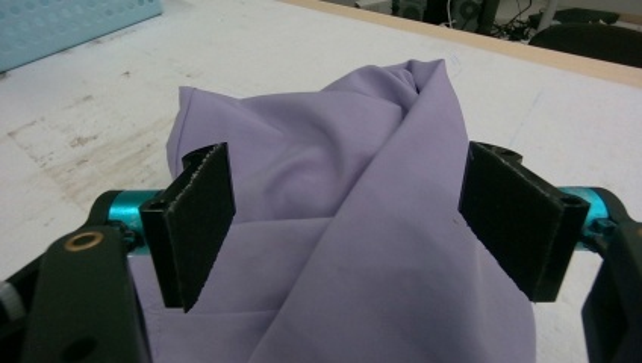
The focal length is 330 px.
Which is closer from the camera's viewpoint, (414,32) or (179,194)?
(179,194)

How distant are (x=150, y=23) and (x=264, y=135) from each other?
1.294ft

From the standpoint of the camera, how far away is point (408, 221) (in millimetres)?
145

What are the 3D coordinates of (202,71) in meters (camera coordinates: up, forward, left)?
(0.117, 0.350, 0.126)

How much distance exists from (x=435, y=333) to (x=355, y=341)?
3.0cm

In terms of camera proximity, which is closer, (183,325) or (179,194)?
(179,194)

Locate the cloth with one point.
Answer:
(341, 250)

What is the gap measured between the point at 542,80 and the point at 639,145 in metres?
0.095

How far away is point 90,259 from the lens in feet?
0.200

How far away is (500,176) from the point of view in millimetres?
89

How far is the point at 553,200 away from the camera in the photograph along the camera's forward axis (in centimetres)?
7.1

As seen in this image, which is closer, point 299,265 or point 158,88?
point 299,265

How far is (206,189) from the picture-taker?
0.286 ft

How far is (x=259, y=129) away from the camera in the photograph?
18.8 cm

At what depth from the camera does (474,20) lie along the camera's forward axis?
1479 millimetres

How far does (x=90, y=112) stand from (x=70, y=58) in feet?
0.492

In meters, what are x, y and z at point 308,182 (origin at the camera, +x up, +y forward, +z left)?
(-0.001, 0.175, 0.007)

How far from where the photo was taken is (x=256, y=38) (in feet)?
1.308
